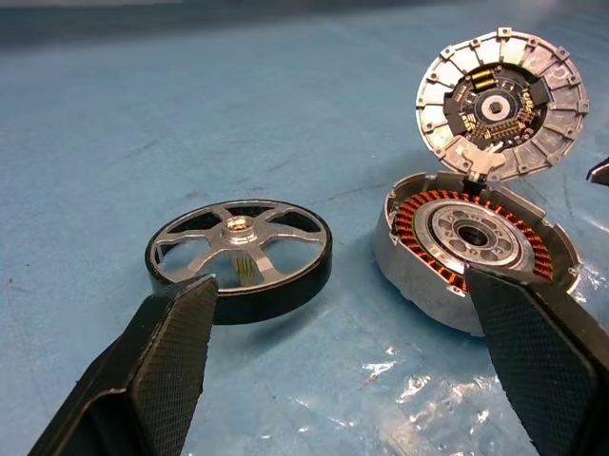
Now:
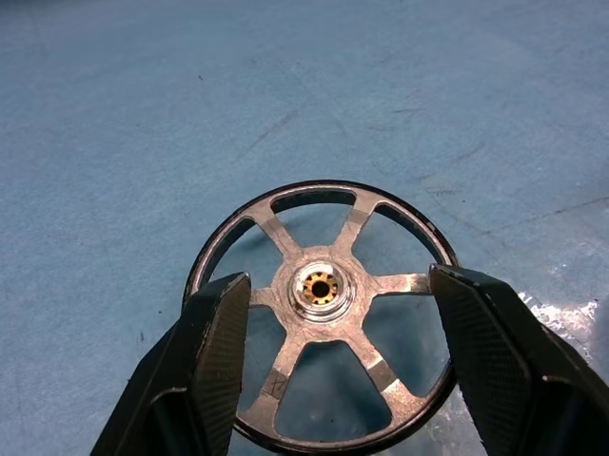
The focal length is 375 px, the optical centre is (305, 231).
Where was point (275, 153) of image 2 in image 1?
[135, 166]
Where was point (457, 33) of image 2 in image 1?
[284, 95]
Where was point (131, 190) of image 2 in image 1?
[13, 190]
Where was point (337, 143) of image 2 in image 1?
[183, 161]
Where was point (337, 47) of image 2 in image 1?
[194, 101]
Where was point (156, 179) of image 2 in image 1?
[35, 183]
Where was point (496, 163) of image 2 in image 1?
[295, 172]
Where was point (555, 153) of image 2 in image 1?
[335, 166]
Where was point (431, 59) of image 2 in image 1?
[262, 110]
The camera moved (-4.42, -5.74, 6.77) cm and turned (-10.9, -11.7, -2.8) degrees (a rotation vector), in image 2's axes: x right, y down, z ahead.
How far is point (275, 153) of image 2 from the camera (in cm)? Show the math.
Match in image 1: (135, 166)
Lens distortion: small
With the camera's turn undone = (135, 166) rotated by (10.9, 11.7, 2.8) degrees = (219, 90)
Disparity in y = 90 - 153 = -63 px
Pixels from centre = 90 - 231 = -141 px
Depth = (focal length * move down - pixels from centre * move ahead) / disparity = (375 * (-5.74) - (-141) * 6.77) / (-63) = (-2152.5 - (-954.57)) / (-63) = -1197.93 / (-63) = 19.0 cm
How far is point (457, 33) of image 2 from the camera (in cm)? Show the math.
Match in image 1: (284, 95)
Lens distortion: small
With the camera's turn undone = (284, 95) rotated by (10.9, 11.7, 2.8) degrees = (372, 6)
Disparity in x = 372 - 457 = -85 px
Pixels from centre = 372 - 305 = 67 px
Depth = (focal length * move right - pixels from centre * move ahead) / disparity = (375 * (-4.42) - 67 * 6.77) / (-85) = (-1657.5 - 453.59) / (-85) = -2111.09 / (-85) = 24.8 cm
